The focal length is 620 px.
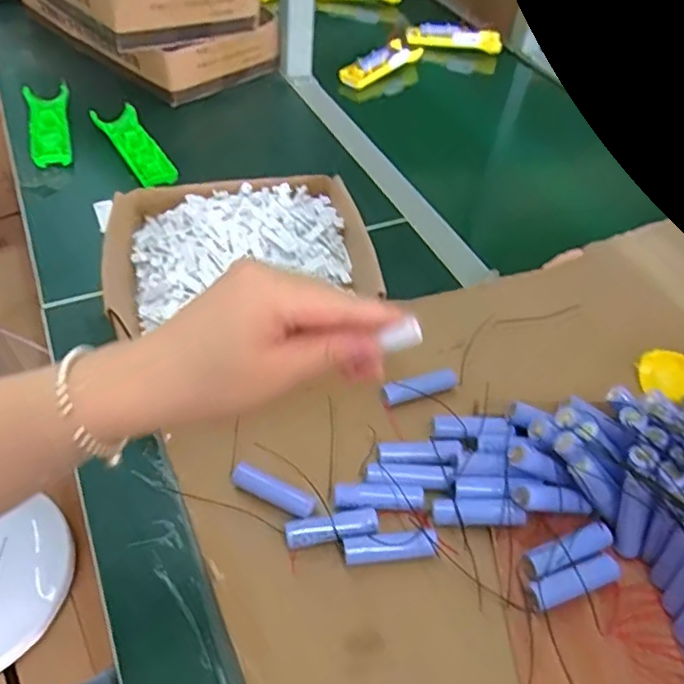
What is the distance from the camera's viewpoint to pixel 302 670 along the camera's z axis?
391 millimetres

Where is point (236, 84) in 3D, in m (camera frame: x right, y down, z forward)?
(-0.157, -0.382, 0.919)

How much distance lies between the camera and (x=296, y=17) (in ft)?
2.98

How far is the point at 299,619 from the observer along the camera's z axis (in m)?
0.41

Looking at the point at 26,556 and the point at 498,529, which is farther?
the point at 26,556

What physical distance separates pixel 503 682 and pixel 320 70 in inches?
46.35

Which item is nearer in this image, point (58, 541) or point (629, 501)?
point (629, 501)

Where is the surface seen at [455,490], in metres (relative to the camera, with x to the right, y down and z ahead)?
(0.084, 0.110, 0.458)

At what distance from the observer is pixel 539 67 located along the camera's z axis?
44.23 inches

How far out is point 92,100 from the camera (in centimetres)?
81.4

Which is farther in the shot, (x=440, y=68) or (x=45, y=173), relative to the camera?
(x=440, y=68)

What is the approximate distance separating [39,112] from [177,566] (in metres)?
0.64

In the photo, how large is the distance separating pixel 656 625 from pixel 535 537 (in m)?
0.09

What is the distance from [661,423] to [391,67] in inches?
29.61

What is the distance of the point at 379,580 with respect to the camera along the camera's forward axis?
41.9 cm

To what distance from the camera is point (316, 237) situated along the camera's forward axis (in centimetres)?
61.9

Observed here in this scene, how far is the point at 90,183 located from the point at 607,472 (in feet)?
2.10

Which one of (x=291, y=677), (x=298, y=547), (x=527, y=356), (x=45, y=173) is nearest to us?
(x=291, y=677)

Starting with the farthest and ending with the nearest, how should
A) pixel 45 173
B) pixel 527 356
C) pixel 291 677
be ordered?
pixel 45 173 > pixel 527 356 > pixel 291 677

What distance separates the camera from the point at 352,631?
1.319 feet

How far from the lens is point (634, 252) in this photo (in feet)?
2.31

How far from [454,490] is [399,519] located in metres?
0.05

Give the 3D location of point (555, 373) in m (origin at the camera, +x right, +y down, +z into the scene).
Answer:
(0.199, 0.029, 0.576)
